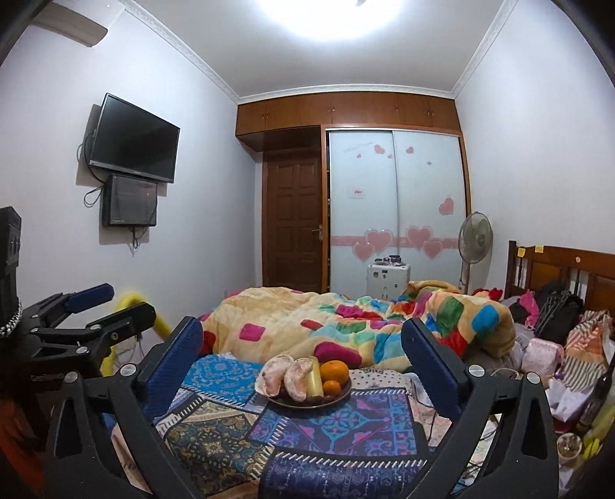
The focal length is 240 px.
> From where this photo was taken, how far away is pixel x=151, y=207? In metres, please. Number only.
1.28
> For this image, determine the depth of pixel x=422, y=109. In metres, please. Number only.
1.96
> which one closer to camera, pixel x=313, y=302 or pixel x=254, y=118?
pixel x=313, y=302
